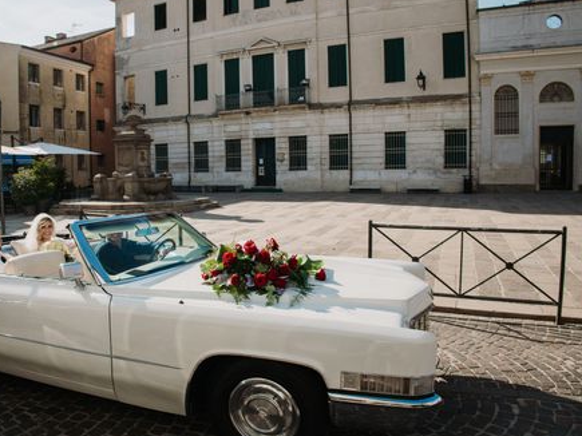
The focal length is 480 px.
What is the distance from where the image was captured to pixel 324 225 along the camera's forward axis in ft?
44.6

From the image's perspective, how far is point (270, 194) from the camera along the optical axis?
26.1 meters

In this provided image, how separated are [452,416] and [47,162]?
18125mm

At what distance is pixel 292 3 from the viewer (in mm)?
27345

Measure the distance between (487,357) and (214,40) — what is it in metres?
28.1

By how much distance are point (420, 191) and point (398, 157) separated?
2.16 meters

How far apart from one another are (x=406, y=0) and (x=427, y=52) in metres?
3.06

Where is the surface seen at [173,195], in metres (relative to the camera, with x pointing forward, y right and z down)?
(20.49, -5.14, -0.97)

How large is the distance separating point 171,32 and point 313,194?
49.3 ft

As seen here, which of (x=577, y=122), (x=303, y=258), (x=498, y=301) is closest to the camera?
(x=303, y=258)

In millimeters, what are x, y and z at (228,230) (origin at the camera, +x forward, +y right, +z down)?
(13046, -1737, 338)

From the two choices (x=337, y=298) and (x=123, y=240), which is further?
(x=123, y=240)

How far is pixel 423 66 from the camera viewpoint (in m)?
24.9

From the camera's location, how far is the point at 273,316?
2864mm

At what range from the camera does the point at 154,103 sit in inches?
1217

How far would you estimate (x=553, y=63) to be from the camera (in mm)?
22929

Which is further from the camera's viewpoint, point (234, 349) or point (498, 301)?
point (498, 301)

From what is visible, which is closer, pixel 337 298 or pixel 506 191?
pixel 337 298

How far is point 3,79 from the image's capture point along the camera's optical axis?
29645mm

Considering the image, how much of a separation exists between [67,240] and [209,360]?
2221mm

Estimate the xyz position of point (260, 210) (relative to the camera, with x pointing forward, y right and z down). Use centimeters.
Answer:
(1824, -120, -29)

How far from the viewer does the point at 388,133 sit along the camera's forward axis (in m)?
25.7

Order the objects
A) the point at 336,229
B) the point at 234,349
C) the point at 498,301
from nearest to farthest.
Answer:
the point at 234,349 → the point at 498,301 → the point at 336,229
